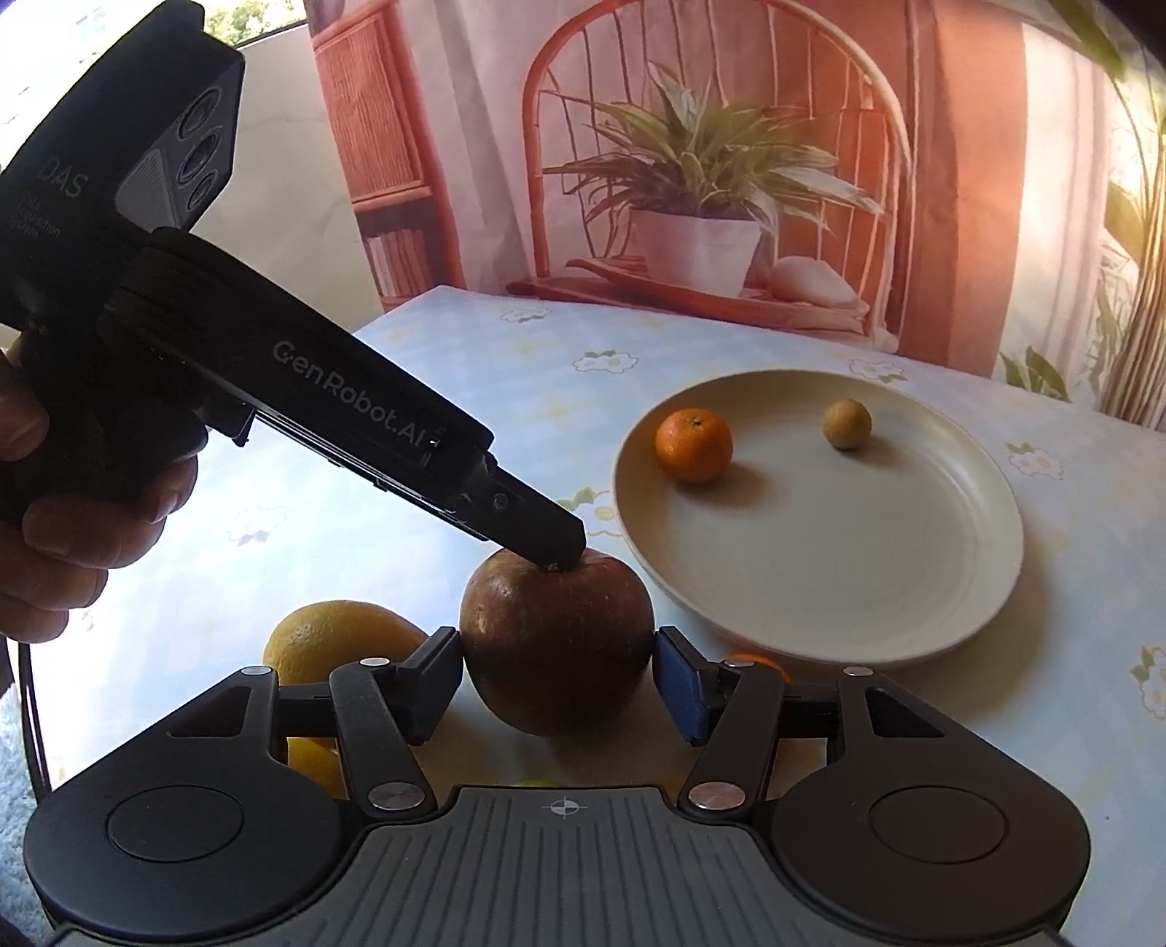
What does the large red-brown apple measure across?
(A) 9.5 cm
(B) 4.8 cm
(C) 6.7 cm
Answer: (B)
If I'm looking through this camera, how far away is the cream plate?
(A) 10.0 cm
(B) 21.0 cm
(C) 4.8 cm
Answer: (B)
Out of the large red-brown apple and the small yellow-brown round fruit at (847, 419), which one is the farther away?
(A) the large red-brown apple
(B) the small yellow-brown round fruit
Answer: (B)
